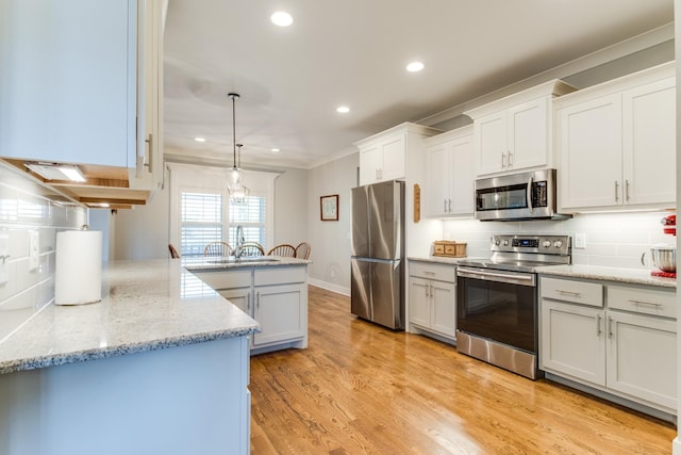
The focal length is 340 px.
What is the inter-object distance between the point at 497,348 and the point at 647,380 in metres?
0.96

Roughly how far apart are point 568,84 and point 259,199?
17.5ft

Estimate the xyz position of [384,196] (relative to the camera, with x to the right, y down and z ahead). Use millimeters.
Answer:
(514, -359, 3998)

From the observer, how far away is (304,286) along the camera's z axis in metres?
3.33

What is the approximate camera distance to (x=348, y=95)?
3.55 metres

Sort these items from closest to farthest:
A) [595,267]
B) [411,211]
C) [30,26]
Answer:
[30,26]
[595,267]
[411,211]

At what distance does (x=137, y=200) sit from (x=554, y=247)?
3.23 m

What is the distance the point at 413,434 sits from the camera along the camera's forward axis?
193 centimetres

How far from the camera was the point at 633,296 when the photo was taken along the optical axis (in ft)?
6.98

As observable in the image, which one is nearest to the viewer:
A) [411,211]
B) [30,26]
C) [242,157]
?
[30,26]

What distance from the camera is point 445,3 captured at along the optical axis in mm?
2113

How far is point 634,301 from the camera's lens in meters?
2.12

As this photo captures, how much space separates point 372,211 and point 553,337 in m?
2.25

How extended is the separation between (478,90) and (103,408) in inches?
145

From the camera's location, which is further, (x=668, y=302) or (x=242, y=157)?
(x=242, y=157)

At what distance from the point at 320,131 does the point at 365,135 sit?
0.68m

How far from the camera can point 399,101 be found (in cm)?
373

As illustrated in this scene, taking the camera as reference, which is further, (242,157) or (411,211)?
(242,157)

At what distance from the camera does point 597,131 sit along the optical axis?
2504mm

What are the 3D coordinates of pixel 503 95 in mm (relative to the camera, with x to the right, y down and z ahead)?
(1611, -1301, 3389)

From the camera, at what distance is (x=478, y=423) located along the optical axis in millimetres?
2033

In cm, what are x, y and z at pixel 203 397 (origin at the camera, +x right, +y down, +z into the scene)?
(-40, 50, 100)

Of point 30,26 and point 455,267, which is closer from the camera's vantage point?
point 30,26
